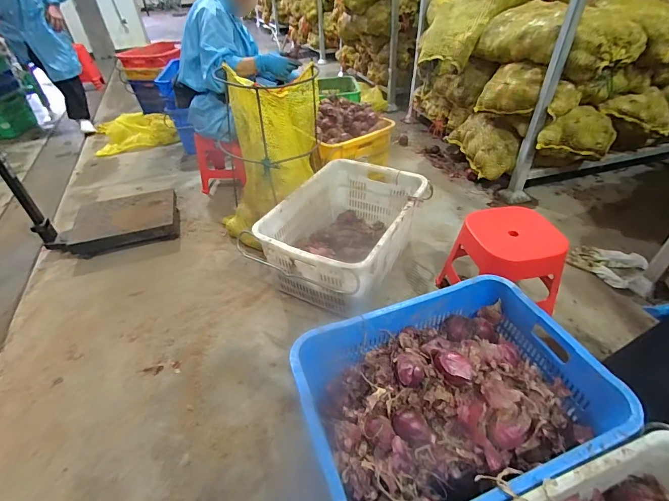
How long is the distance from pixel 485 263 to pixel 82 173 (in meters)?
2.347

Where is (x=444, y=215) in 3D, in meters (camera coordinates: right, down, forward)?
(0.522, -0.164, 1.653)

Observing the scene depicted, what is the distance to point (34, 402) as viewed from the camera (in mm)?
1047

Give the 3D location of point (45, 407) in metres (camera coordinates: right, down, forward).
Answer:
(-0.854, 0.463, 1.033)

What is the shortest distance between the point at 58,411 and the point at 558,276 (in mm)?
1526

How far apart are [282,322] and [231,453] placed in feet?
1.426

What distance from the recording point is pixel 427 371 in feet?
2.602

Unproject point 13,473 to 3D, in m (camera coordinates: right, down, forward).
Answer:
(-0.826, 0.575, 0.901)

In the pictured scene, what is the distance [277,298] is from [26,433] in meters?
0.805

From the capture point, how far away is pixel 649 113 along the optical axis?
1.554 m

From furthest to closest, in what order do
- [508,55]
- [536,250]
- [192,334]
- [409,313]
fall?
1. [508,55]
2. [192,334]
3. [536,250]
4. [409,313]

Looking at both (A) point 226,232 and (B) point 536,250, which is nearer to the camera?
(B) point 536,250

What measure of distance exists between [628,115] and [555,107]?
400 millimetres

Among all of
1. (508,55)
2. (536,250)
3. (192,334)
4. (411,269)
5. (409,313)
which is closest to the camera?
(409,313)

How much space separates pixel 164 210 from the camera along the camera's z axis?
1.711 meters

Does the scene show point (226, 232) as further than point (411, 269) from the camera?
Yes

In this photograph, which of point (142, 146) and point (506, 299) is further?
point (142, 146)

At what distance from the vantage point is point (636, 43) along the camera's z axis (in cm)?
127.4

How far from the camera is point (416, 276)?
54.30 inches

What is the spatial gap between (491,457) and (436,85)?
1841 millimetres

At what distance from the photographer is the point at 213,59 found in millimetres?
1381

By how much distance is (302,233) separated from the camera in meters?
1.430

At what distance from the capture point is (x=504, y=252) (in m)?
1.014
